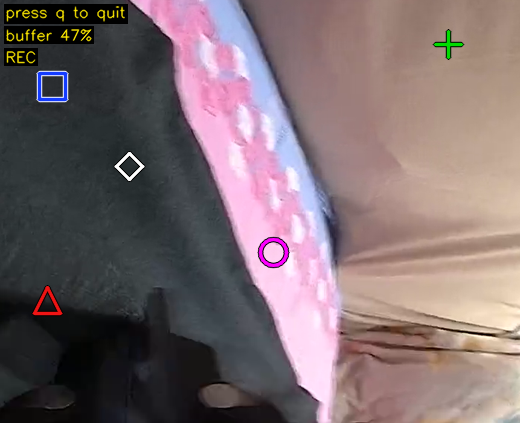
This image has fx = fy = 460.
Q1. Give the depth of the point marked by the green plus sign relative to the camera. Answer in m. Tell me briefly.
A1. Close to 0.414 metres.

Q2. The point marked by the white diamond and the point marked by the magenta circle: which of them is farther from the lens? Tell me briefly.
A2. Probably the point marked by the magenta circle.

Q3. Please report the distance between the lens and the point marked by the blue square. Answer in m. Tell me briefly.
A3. It's about 0.141 metres away.

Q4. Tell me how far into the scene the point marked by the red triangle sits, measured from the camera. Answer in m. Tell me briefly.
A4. It's about 0.137 metres away.

